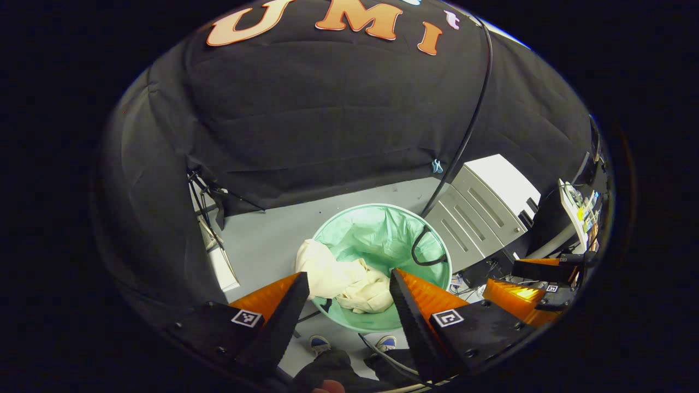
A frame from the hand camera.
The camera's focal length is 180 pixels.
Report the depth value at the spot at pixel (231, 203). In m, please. About 0.863m
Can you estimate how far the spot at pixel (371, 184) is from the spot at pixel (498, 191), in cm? About 74.8cm
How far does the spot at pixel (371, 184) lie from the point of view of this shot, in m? About 1.070m
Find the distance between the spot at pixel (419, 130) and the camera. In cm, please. About 75.3cm
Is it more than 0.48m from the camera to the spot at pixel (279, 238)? Yes
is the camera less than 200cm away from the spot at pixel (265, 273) Yes
